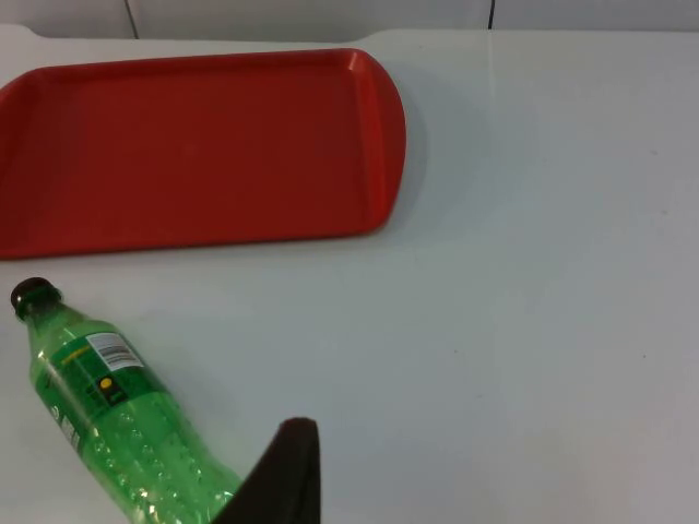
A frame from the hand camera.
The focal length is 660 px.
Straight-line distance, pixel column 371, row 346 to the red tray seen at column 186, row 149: 27.0 cm.
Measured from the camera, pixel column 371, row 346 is 45.9 cm away.
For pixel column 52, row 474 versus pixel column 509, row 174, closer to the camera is pixel column 52, row 474.
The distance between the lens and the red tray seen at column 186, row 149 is 60.0 cm.
